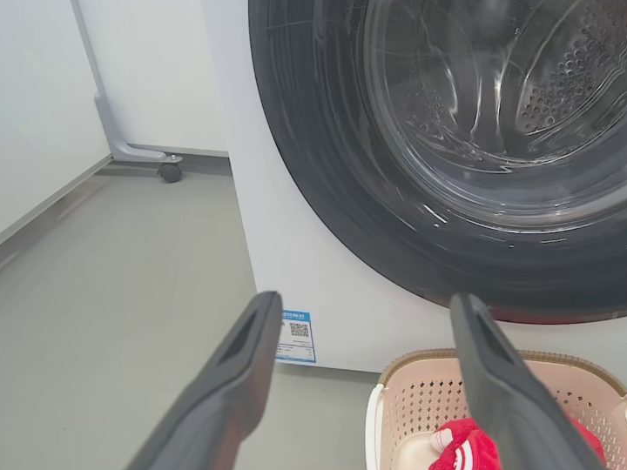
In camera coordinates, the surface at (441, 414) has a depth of 510 mm.
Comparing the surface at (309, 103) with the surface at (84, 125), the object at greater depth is the surface at (84, 125).
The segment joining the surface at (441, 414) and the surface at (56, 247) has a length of 835 mm.
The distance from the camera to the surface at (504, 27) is 358 mm.
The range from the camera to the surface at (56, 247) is 950 mm.
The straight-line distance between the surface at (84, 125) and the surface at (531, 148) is 953 mm.
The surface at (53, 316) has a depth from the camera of 781 mm.
